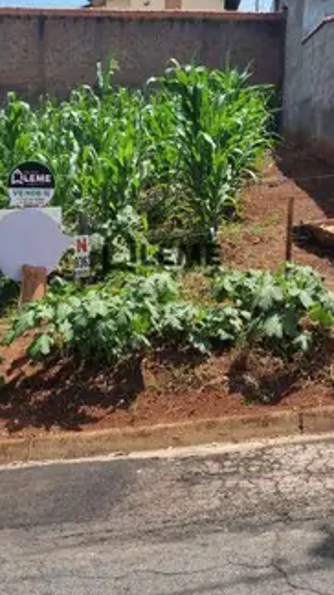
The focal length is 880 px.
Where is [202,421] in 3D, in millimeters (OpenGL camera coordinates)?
(214, -743, -5430)

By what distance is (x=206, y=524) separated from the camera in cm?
417

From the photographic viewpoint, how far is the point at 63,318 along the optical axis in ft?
19.0

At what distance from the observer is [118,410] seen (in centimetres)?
563

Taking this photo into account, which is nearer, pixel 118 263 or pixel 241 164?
pixel 118 263

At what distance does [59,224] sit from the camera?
6.94 meters

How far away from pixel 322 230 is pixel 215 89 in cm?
269

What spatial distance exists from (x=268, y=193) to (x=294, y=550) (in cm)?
796

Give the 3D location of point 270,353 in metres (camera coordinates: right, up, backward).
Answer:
(0.68, -0.36, -5.90)

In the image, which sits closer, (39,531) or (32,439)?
(39,531)

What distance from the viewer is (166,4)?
39.1 m

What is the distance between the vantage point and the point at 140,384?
19.1 ft

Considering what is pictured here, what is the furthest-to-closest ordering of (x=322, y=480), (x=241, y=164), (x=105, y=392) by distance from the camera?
(x=241, y=164) → (x=105, y=392) → (x=322, y=480)

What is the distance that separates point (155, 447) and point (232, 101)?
17.3 ft

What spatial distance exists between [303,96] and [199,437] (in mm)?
12843

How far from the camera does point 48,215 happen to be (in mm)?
6866

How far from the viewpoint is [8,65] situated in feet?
65.5

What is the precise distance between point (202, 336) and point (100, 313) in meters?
0.77

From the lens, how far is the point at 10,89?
20.0 m

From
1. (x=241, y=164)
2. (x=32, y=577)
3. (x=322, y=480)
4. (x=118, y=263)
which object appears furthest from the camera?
(x=241, y=164)

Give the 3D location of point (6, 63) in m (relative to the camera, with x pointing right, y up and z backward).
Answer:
(-3.73, 5.43, -19.93)

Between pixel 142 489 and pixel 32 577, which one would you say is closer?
pixel 32 577

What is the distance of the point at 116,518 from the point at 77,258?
121 inches
